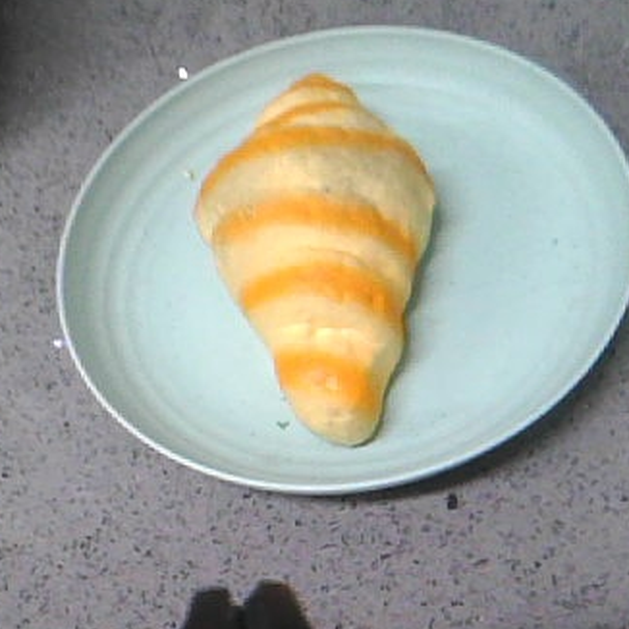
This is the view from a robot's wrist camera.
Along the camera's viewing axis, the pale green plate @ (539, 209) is 34.2 centimeters out.
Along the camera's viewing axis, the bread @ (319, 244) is 30.7 centimeters out.
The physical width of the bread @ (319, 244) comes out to 7.9 centimeters.
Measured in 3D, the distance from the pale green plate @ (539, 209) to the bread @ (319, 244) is 9.0 centimeters.
